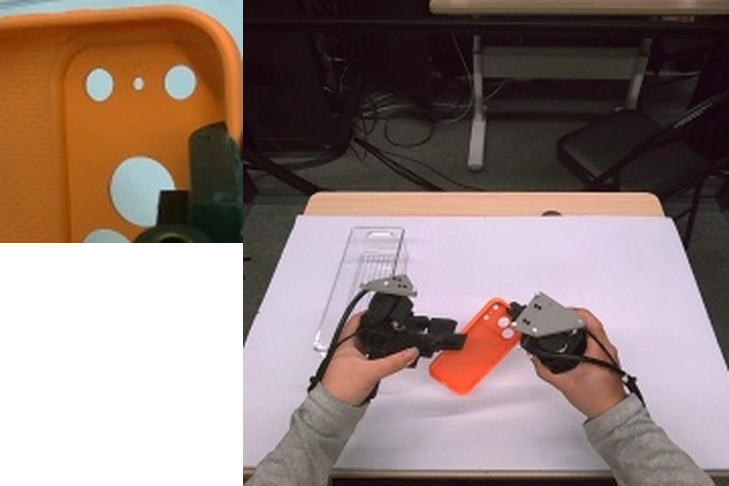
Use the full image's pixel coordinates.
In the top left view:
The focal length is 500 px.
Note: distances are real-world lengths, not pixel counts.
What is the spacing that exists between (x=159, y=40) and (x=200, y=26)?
0.011 m

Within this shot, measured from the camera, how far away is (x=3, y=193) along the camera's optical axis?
12.0 cm

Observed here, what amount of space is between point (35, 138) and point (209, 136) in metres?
0.041

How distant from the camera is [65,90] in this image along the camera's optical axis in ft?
0.351

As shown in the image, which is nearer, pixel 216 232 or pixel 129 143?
pixel 216 232

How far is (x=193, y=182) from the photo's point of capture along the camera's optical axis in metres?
0.077

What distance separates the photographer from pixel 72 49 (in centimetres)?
10.2

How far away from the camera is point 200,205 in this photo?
0.234 ft

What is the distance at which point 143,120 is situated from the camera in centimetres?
10.0

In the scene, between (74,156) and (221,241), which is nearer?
(221,241)

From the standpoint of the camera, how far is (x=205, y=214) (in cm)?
7.1

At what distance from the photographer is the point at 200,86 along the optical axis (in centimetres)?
9.5

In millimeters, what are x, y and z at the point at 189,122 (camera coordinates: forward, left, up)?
(98, -14, 0)

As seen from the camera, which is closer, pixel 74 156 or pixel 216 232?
pixel 216 232

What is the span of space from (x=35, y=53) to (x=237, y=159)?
4.7cm

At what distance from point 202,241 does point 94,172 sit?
0.046 meters

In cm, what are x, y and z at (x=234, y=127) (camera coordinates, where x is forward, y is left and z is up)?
(9.1, -2.1, -0.1)

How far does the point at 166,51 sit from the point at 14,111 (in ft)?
0.122

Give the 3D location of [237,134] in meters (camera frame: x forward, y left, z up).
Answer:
(0.091, -0.022, -0.002)

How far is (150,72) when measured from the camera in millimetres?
98
